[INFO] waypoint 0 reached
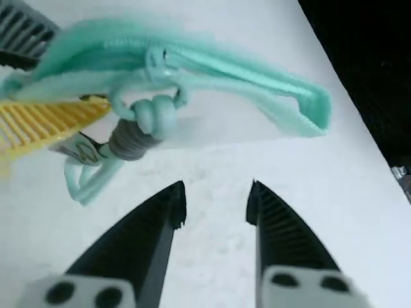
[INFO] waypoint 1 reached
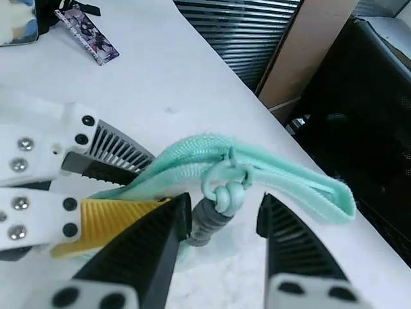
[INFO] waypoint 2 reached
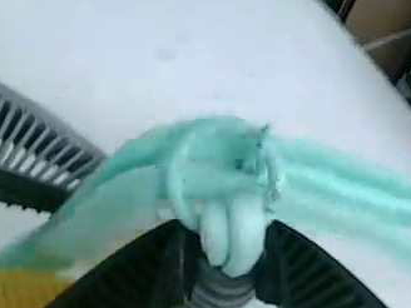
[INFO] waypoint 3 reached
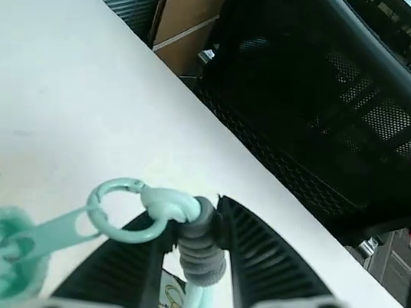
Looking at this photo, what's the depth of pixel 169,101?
Roughly 16.1 inches.

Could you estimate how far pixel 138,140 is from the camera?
Roughly 14.3 inches.

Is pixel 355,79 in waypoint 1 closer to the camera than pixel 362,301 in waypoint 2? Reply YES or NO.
NO.

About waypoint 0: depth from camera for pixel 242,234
Roughly 13.2 inches.

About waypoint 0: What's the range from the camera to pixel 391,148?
Roughly 18.8 inches.

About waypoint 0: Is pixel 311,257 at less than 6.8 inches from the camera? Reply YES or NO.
YES.

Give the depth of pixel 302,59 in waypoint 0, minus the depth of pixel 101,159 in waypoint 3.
4.0 inches.

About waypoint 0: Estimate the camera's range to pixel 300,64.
Roughly 16.9 inches.

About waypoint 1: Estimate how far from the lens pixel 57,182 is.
Roughly 12.6 inches.

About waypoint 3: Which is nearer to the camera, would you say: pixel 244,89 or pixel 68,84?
Pixel 68,84.

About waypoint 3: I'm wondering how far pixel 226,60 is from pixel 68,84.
Roughly 10.5 inches.

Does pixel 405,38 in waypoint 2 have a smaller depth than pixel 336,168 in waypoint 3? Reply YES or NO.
NO.

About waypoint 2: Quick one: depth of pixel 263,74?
Roughly 19.2 inches.

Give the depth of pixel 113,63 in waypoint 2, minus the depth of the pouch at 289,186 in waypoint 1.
11.0 inches.

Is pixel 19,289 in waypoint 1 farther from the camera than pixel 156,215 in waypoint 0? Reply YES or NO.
YES.

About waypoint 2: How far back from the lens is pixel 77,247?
Roughly 7.0 inches.

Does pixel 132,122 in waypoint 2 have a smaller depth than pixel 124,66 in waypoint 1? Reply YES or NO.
YES.

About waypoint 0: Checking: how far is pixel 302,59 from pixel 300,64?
Roughly 0.4 inches.

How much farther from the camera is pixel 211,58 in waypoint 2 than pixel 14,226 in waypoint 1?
14.5 inches.

